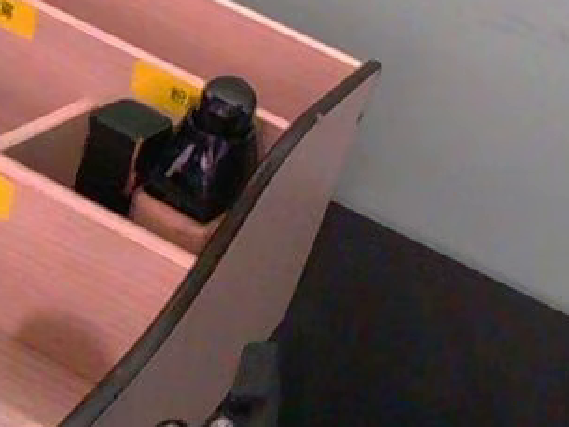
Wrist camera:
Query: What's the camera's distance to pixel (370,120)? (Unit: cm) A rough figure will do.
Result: approx. 43 centimetres
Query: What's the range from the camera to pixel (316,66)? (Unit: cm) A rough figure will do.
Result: approx. 29 centimetres
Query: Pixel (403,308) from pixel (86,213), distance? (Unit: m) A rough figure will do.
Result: approx. 0.22 metres
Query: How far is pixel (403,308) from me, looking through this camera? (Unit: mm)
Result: approx. 392 millimetres
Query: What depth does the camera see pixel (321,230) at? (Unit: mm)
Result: approx. 430 millimetres
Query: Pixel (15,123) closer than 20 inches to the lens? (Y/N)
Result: Y
